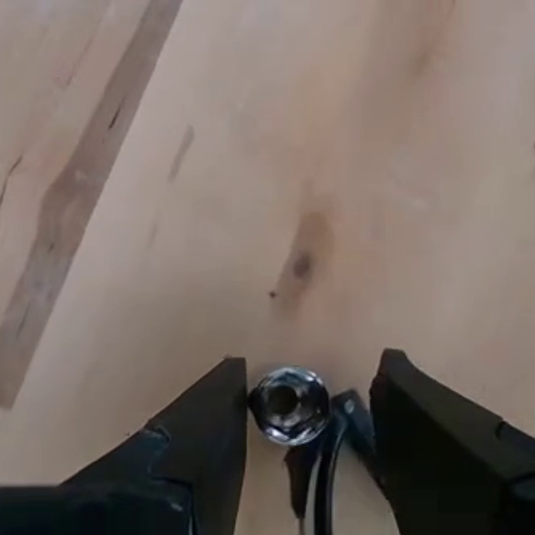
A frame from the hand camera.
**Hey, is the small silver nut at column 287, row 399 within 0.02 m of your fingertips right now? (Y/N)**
Y

